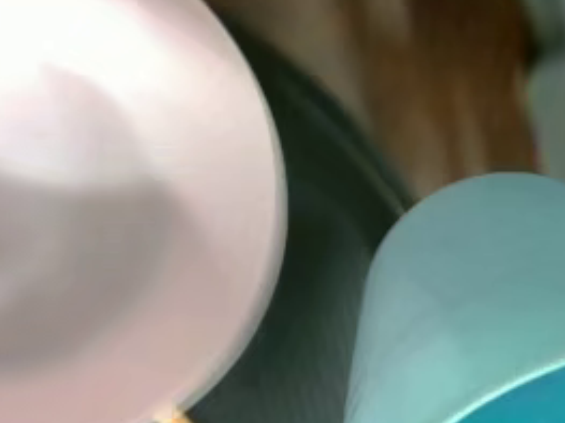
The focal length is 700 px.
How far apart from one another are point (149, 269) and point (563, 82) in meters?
0.18

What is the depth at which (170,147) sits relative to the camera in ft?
0.62

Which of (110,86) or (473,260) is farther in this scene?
(110,86)

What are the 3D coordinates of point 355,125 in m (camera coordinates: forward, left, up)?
(0.244, -0.026, 0.030)

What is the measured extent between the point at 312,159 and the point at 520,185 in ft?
0.34

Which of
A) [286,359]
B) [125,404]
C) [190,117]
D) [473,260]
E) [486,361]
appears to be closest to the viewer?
[486,361]

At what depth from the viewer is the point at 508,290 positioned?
88mm

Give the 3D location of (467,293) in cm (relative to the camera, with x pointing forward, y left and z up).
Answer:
(9.3, -2.5, -1.1)

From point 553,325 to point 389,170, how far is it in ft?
0.58

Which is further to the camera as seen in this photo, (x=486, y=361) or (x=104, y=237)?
(x=104, y=237)

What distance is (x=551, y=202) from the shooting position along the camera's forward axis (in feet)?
0.40

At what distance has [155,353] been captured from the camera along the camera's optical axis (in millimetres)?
171

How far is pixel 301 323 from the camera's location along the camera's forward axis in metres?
0.23

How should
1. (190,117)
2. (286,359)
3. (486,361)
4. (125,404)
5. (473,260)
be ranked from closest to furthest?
(486,361) < (473,260) < (125,404) < (190,117) < (286,359)

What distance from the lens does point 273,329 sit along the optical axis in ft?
0.75

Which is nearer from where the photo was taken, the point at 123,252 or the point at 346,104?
the point at 123,252

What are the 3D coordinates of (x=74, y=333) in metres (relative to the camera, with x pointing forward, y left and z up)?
(0.181, 0.053, -0.031)

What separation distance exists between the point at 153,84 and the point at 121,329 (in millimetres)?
63

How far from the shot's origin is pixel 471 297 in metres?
0.09

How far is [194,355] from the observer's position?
16.6 centimetres

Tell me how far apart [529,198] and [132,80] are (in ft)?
0.36

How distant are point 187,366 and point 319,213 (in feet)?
0.28

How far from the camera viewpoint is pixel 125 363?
0.561 ft
